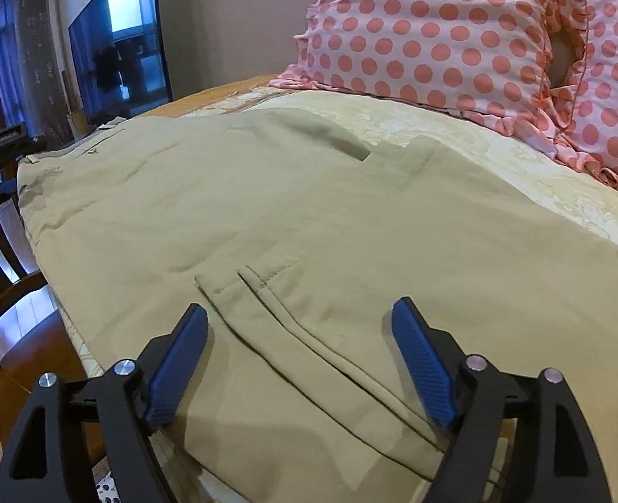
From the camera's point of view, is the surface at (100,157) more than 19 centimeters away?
yes
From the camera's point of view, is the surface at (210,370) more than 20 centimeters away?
no
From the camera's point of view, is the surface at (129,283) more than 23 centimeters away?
no
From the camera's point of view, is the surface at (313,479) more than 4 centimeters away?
yes
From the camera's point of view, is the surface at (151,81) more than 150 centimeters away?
no
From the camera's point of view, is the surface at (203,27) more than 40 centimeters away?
yes
